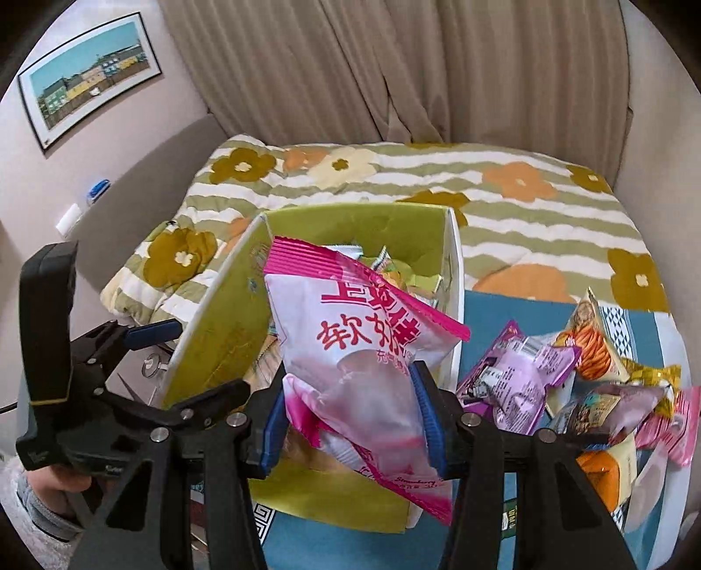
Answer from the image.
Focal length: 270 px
Please verify whether the lens is less than 20 inches from point x=508, y=116.
no
What's the difference between how far point x=417, y=123 is and how far point x=498, y=269 is from the camera?
17.3 inches
From this vantage point, how far off is point x=227, y=339?
12.2 inches
What's nearer the camera in this picture, point x=229, y=106 or point x=520, y=205?
point x=520, y=205
Estimate how far from the lens point x=229, y=373 is.
12.3 inches
